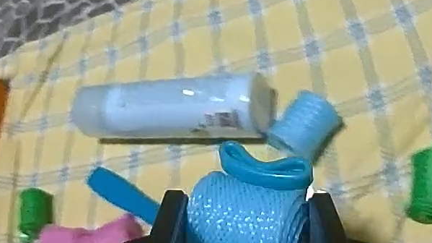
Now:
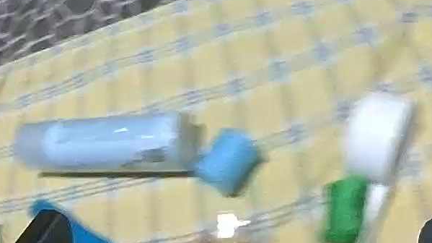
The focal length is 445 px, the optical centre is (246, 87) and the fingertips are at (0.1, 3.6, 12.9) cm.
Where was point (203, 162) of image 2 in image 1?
[279, 127]
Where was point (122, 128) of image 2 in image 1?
[190, 91]
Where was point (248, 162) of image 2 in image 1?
[328, 127]
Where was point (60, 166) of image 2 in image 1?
[121, 132]
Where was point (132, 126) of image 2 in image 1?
[201, 89]
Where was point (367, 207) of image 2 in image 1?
out of view
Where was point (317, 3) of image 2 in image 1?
out of view
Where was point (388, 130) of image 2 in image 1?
out of view
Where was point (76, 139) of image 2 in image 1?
[139, 103]
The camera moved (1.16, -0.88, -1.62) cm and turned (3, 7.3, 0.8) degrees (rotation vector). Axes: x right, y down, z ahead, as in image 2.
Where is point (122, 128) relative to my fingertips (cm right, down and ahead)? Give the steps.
Same point in image 1: (190, 91)
Lens distortion: too large to triangulate
Depth ≈ 24.1 cm
Right of the camera ≈ -6.9 cm
Down from the camera ≈ 2.3 cm
Offset = (right, down, depth) - fingertips = (-6.9, 2.3, 24.1) - (0.1, 3.6, 12.9) = (-7.0, -1.3, 11.2) cm
Between the fingers? no
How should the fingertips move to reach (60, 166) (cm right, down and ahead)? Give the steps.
Same point in image 1: (121, 132)
Lens distortion: too large to triangulate
Depth ≈ 25.7 cm
Right of the camera ≈ -11.6 cm
Down from the camera ≈ 4.9 cm
Offset = (right, down, depth) - fingertips = (-11.6, 4.9, 25.7) - (0.1, 3.6, 12.9) = (-11.7, 1.3, 12.8) cm
Between the fingers? no
